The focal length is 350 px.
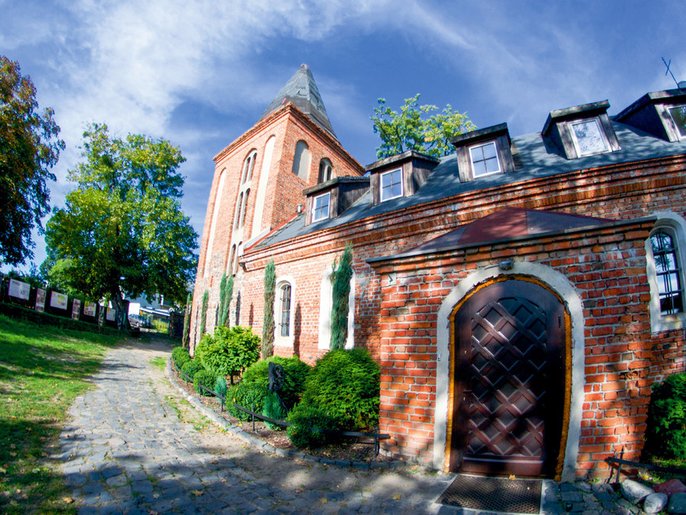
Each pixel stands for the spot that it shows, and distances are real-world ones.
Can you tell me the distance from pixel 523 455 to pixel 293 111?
17.3 meters

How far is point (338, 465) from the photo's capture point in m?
5.04

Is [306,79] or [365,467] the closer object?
[365,467]

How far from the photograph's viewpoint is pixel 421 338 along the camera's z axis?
4.72 meters

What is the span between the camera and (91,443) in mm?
5676

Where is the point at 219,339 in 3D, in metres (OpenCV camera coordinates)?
(-3.92, 2.62, 11.22)

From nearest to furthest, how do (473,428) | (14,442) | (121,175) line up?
1. (473,428)
2. (14,442)
3. (121,175)

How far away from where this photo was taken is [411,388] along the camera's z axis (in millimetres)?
4675

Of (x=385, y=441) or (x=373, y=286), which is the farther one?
(x=373, y=286)

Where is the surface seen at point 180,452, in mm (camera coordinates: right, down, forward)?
(-2578, 3106, 5649)

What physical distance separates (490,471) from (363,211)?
334 inches

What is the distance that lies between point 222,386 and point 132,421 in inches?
79.3

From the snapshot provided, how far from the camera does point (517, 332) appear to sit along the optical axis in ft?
13.9

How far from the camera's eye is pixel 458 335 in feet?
14.9

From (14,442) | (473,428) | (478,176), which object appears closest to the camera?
(473,428)

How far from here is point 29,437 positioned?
5557 millimetres

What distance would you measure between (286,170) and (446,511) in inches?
616

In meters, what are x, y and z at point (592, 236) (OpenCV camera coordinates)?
(3.01, -0.26, 4.06)

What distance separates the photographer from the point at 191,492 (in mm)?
4226

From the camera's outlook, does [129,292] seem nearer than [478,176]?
No

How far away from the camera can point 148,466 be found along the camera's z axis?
195 inches

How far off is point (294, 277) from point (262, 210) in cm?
586

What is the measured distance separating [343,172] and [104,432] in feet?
57.7
